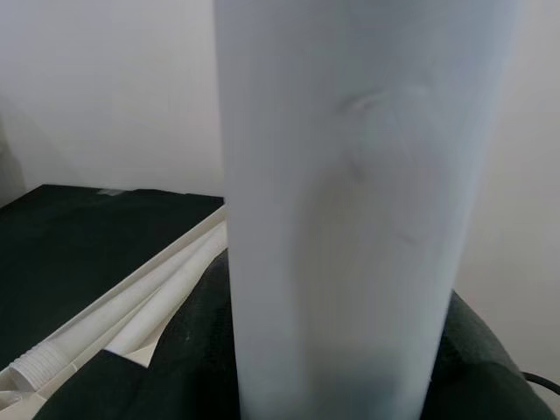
Estimate the depth separation of point 174,279 relative to point 87,381. (Unit: centimeters)
approx. 41.7 cm
Tell me the distance from the viewpoint to point 278,405. (Unit: centimeters)
approx. 6.3 cm
Compute the depth of point 20,212 in camera coordinates. (Unit: centimeters)
approx. 77.2 cm
Tell me the distance from the viewpoint to point 402,356. (Unit: centimeters)
approx. 6.1 cm
Depth of point 80,128 from the viewer, in centimeters?
approx. 81.9 cm
depth from camera for point 373,68
(Unit: centimeters)
approx. 4.6 cm
